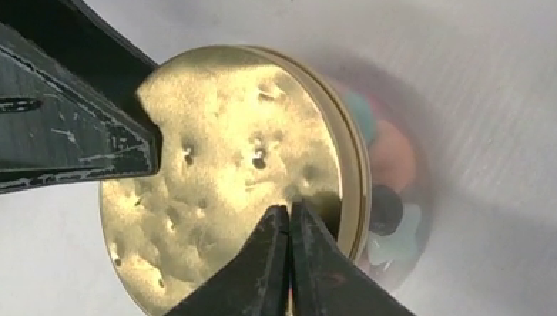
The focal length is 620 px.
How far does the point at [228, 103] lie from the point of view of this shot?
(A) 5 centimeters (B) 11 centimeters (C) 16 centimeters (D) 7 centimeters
C
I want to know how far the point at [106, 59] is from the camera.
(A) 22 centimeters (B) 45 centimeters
A
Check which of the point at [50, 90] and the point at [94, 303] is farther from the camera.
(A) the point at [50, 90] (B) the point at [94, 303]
B
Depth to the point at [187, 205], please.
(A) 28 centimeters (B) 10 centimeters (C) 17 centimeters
C
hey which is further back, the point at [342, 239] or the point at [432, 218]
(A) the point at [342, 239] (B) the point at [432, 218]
B
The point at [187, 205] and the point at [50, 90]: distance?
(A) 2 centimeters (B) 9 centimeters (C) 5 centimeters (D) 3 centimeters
C
